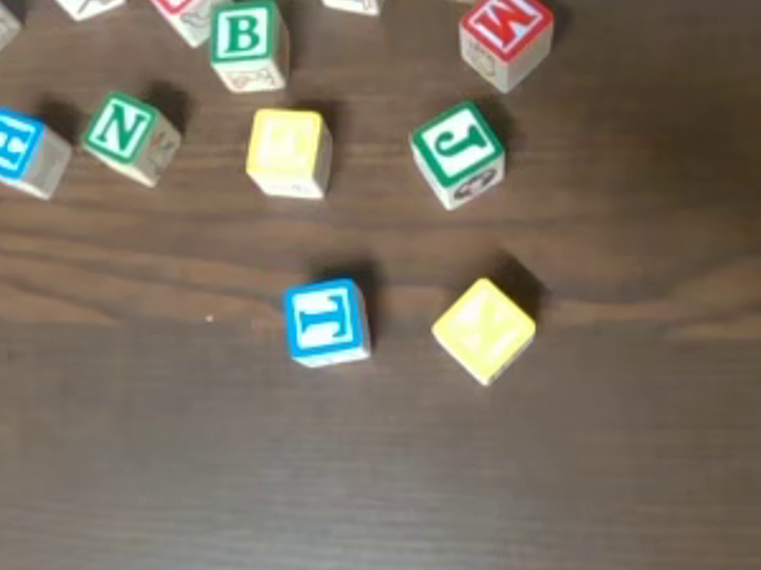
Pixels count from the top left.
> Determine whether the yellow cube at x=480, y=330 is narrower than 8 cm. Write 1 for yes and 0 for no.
1
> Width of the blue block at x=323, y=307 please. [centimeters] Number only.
3.2
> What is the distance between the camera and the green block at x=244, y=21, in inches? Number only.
14.8
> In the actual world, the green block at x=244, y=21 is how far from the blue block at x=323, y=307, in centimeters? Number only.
13.9
